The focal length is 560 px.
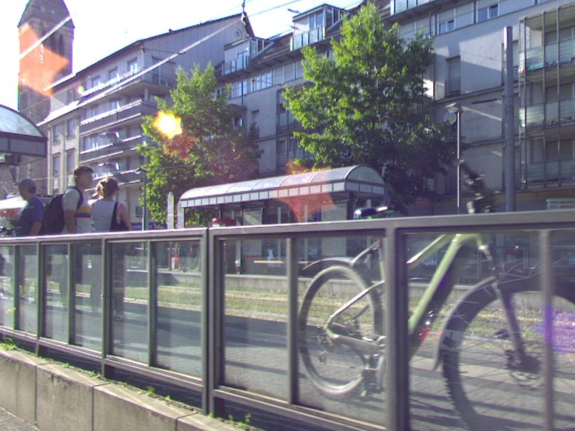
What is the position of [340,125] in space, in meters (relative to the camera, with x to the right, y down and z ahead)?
(3.09, -4.93, 31.66)

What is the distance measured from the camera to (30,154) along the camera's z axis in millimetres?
10598

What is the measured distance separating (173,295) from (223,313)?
18.0 feet

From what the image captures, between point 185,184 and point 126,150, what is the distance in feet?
49.2

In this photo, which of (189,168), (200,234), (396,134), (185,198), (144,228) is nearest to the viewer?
(200,234)

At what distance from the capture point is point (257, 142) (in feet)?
146

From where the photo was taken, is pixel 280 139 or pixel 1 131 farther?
pixel 280 139

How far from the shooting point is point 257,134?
44.7 metres

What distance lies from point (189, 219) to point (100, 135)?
56.8 metres

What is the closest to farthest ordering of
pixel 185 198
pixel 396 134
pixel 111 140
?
pixel 396 134, pixel 185 198, pixel 111 140

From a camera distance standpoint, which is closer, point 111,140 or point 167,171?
point 167,171

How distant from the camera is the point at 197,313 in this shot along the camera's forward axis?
33.0 ft

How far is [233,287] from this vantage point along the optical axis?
56.6 ft

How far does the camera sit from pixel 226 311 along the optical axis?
33.3 feet

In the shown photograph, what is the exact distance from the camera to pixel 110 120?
53.7 m

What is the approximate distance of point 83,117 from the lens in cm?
5936

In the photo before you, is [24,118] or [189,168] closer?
[24,118]

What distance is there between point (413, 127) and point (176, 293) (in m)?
18.7

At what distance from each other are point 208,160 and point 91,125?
19735mm

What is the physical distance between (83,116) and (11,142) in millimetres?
52613

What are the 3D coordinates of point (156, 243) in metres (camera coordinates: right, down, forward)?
(-0.75, 0.16, 3.38)

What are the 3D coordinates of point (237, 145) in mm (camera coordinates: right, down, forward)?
(-3185, -4524, 38099)

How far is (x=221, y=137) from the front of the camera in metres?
40.2
